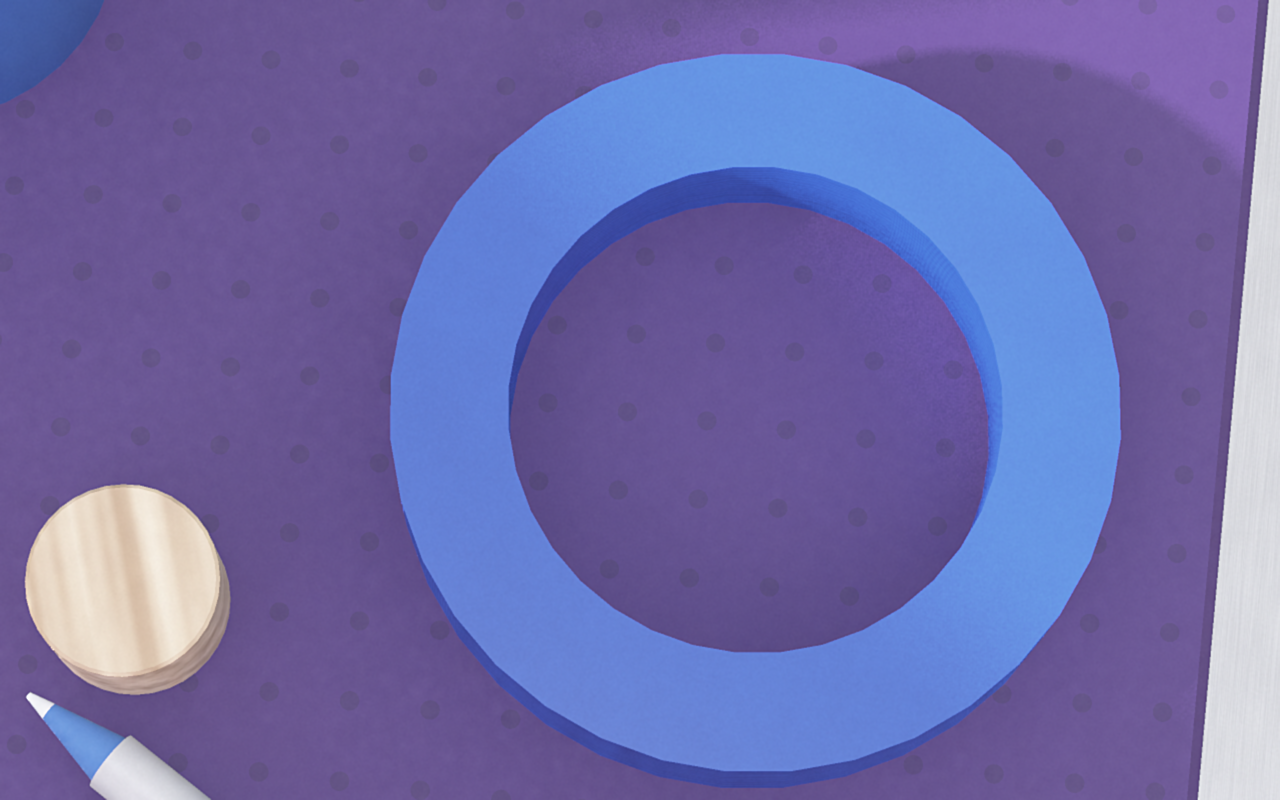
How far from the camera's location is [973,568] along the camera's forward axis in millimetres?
687

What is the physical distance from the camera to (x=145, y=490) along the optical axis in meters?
0.688

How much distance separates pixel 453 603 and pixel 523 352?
0.048 meters

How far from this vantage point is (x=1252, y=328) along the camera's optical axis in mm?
1400

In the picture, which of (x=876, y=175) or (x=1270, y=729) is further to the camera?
(x=1270, y=729)

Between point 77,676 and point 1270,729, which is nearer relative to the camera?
point 77,676

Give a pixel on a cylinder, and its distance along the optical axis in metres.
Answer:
(128, 589), 0.686 metres

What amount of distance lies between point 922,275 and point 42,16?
14.6 centimetres

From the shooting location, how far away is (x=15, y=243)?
2.358 feet

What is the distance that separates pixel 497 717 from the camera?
0.706 metres

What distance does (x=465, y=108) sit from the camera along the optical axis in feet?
2.376

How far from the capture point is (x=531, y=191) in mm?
697

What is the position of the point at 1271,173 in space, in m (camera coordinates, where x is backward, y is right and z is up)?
(-1.409, 0.197, 0.071)

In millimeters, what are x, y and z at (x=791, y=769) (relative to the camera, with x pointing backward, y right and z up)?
(-681, 23, -56)

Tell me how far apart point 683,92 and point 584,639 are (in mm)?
87

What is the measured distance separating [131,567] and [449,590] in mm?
49

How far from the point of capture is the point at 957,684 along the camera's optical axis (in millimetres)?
683
